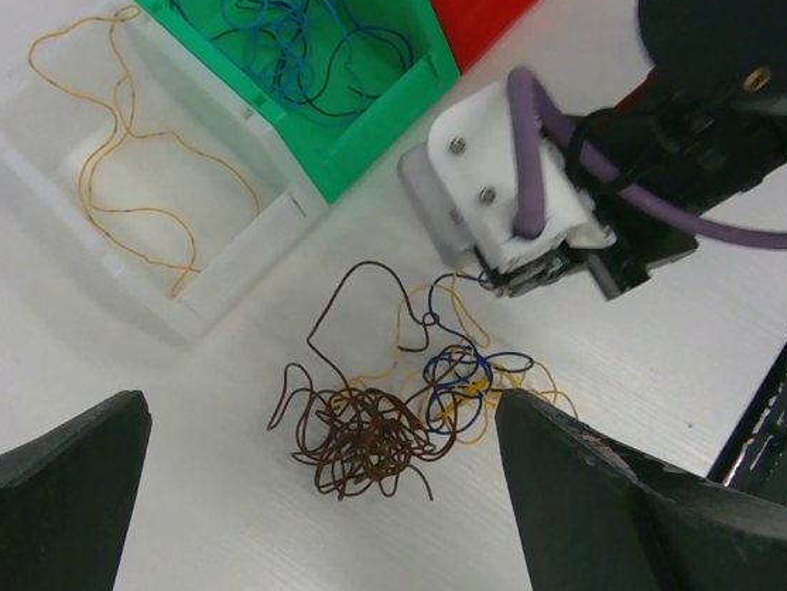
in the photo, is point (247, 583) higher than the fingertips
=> No.
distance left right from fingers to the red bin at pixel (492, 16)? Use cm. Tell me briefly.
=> For the red bin at pixel (492, 16): 10.7 centimeters to the right.
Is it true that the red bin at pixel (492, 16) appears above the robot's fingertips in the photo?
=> Yes.
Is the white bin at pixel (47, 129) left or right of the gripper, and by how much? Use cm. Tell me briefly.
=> 17.8 centimeters to the left or so.
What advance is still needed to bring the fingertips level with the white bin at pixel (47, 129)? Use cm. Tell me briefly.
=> Around 26.7 centimeters forward.
